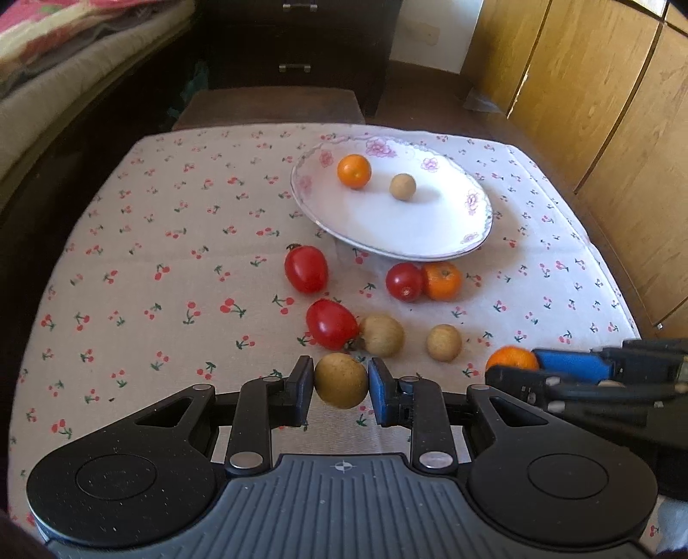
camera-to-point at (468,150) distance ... 401 mm
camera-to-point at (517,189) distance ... 358 mm
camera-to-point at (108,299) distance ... 199 mm
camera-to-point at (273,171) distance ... 319 mm
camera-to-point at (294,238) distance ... 261 mm
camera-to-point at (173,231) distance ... 248 mm
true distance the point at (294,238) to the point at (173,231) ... 108 mm
